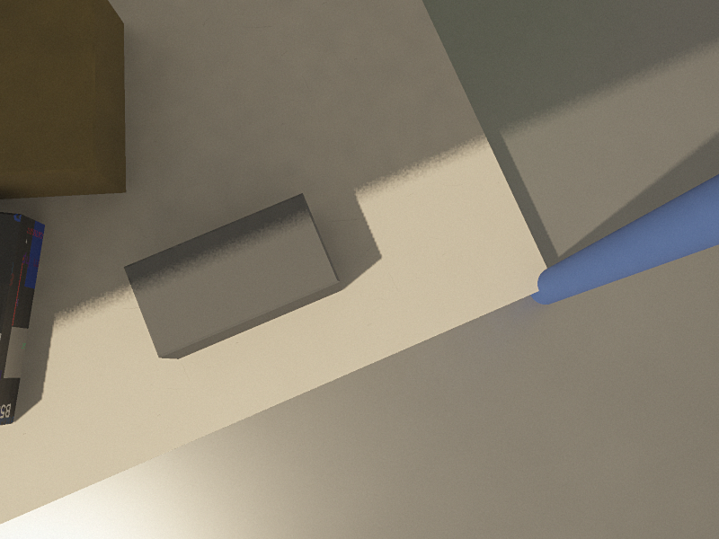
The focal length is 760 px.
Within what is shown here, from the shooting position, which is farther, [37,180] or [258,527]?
[258,527]

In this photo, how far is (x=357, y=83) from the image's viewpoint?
301 mm

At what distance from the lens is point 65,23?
0.268 meters

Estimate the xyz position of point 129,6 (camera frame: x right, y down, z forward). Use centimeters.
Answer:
(-9.2, -10.5, 30.6)

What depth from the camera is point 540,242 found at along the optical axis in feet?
1.011

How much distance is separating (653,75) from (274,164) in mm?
161

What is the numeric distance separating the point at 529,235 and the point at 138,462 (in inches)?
6.68

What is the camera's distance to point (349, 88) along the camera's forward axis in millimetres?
301

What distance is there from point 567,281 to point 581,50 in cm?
11.9

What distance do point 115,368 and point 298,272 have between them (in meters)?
0.084

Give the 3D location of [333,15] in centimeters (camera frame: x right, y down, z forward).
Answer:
(-1.0, -10.1, 30.5)

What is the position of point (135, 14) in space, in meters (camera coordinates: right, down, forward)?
(-0.090, -0.102, 0.306)

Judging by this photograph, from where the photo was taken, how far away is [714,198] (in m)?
0.144

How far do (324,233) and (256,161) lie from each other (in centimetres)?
3.9

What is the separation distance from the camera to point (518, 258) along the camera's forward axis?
11.50 inches

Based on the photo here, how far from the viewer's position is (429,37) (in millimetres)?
304

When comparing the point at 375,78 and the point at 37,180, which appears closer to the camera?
the point at 37,180

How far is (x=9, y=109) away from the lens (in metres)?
0.264

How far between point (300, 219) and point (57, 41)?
106mm

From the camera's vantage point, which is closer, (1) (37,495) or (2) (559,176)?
(1) (37,495)

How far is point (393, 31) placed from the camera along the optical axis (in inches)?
11.97
